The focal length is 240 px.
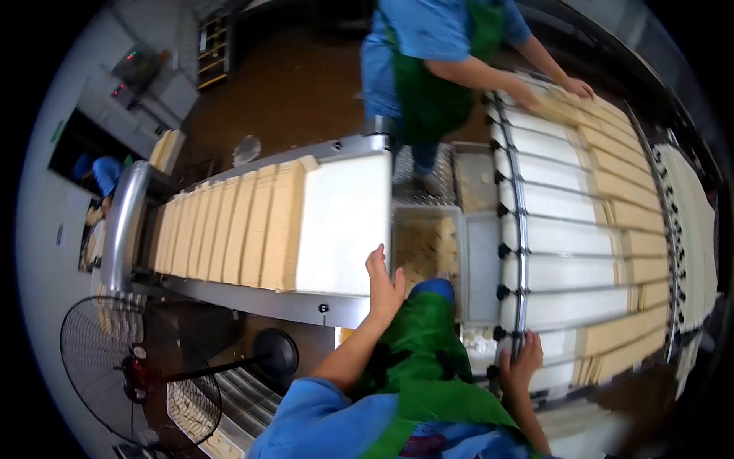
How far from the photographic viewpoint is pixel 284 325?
1.402 metres

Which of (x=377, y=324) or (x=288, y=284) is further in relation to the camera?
(x=288, y=284)

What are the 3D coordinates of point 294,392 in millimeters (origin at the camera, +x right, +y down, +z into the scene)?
(-113, 216, 265)

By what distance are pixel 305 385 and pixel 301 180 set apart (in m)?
0.565

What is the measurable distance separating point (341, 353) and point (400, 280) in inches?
7.35

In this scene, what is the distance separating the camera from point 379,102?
754 mm

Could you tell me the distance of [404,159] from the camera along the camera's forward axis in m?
1.558

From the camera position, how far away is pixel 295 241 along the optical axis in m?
0.633

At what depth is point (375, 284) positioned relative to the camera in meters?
0.461

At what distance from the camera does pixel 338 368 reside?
1.174 feet

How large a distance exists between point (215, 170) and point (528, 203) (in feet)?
8.518

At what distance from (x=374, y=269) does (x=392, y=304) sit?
8.0cm

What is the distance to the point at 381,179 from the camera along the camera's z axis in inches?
24.17

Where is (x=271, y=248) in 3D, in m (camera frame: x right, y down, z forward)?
(-0.291, 0.026, 0.614)

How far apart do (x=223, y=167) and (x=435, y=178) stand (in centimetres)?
206.1

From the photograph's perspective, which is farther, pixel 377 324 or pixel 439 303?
pixel 439 303

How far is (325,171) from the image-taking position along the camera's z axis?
0.666 m

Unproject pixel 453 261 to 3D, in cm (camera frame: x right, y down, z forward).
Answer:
(46.5, 13.0, 133.4)

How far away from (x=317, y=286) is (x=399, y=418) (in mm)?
444

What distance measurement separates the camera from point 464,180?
1.484m
